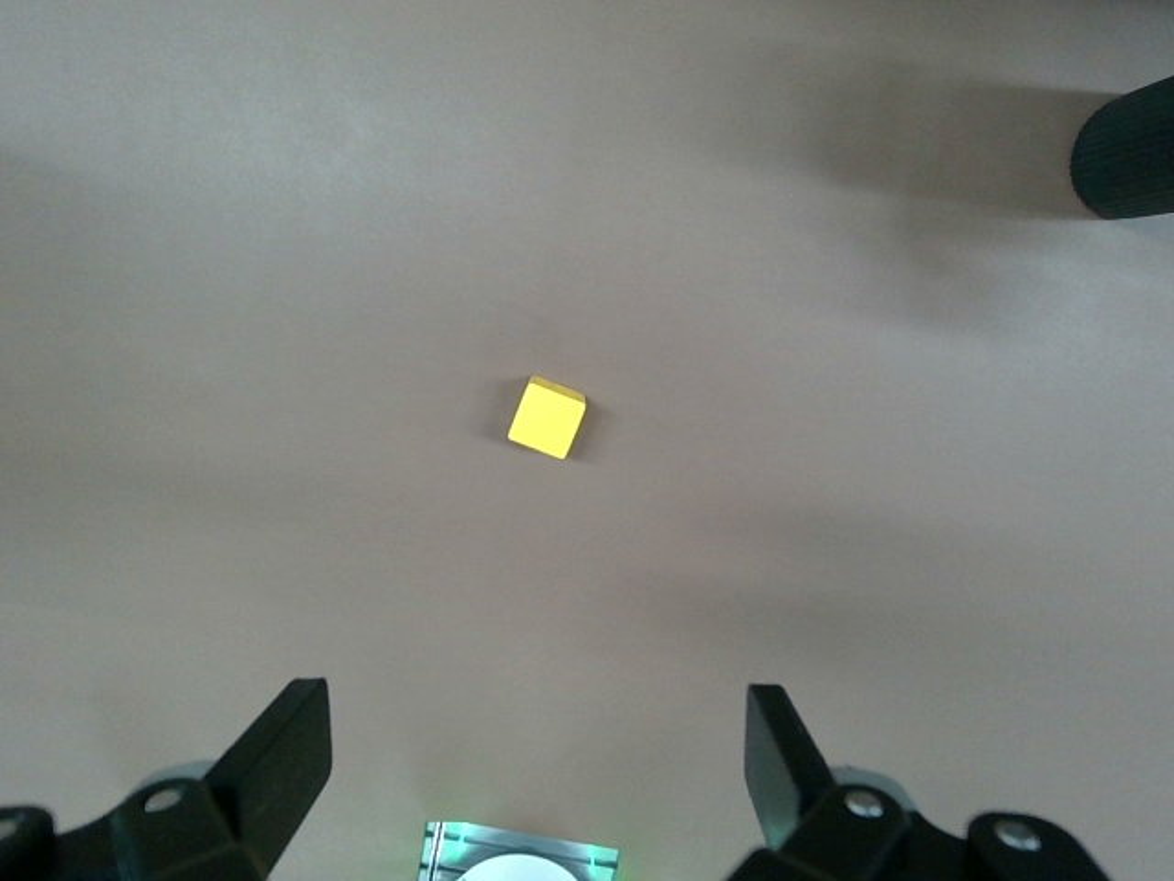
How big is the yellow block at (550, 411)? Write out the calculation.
True span ≈ 5.3 cm
Edge pixels: (536, 448), (560, 387)
Span in pixels = √((560 - 536)² + (448 - 387)²) = 66 px
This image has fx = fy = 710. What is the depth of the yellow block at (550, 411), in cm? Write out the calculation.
Distance from the camera = focal length · true span / span in pixels = 710 · 5.3 / 66 = 57.0 cm
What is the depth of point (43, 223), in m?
0.582
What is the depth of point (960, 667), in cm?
67.4
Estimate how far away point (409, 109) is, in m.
0.564
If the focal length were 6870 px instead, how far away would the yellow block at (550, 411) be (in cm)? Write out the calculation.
Distance from the camera = focal length · true span / span in pixels = 6870 · 5.3 / 66 = 551.7 cm
